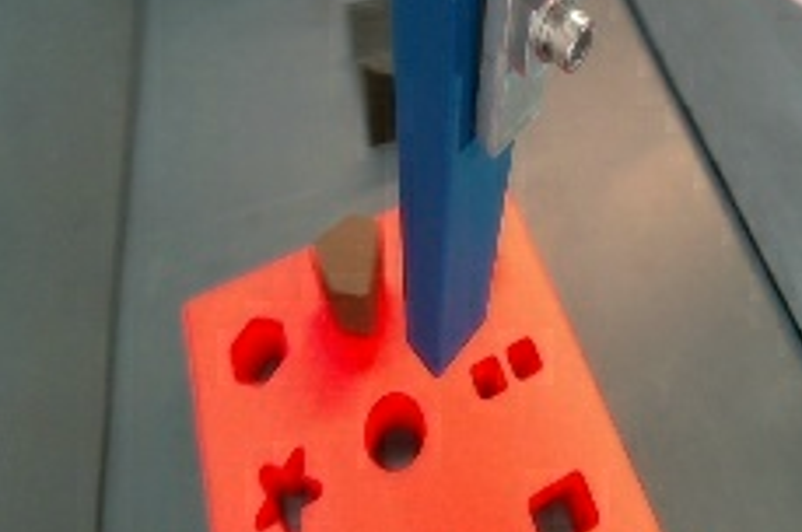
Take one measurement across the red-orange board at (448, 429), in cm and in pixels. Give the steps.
Physical size ≈ 23.8 cm
Endpoints: (205, 459), (604, 410)
Size in pixels = √((604 − 205)² + (459 − 410)²) = 402 px
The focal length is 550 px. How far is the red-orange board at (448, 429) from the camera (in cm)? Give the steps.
Distance = focal length × physical size / size in pixels = 550 × 23.8 / 402 = 32.6 cm
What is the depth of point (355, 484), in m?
0.312
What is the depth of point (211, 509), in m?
0.306
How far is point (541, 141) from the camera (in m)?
0.489
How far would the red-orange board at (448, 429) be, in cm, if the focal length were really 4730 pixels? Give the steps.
Distance = focal length × physical size / size in pixels = 4730 × 23.8 / 402 = 280.0 cm
